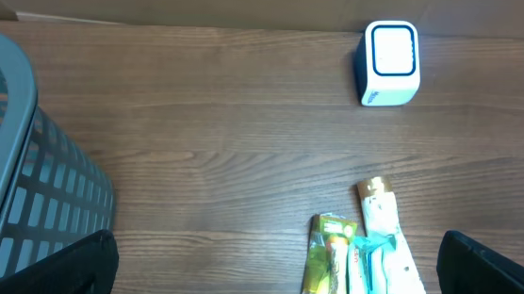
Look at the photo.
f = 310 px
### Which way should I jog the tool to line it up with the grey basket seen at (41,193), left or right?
Left

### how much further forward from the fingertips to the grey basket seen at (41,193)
140 millimetres

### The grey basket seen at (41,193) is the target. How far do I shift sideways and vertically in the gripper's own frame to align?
Left: 197 millimetres and down: 83 millimetres

